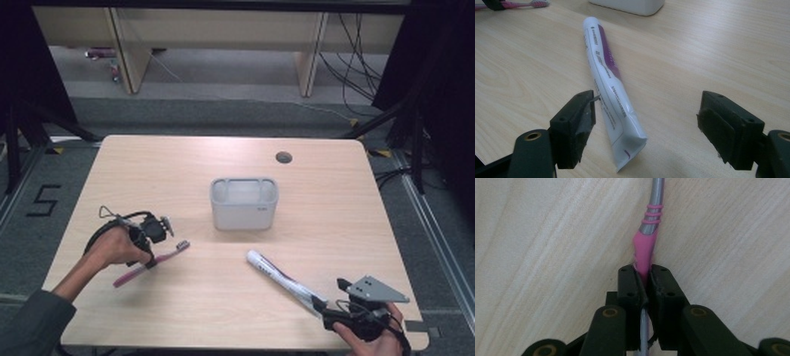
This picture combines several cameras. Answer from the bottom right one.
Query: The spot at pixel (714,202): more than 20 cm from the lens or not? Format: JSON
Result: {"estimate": false}
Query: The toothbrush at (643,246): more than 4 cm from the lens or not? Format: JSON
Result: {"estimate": true}
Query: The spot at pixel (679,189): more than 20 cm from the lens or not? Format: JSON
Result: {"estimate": false}
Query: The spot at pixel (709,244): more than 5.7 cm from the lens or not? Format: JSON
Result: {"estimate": true}
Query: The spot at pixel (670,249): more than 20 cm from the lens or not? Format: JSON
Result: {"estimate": false}
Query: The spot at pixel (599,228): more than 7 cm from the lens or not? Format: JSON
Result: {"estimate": true}
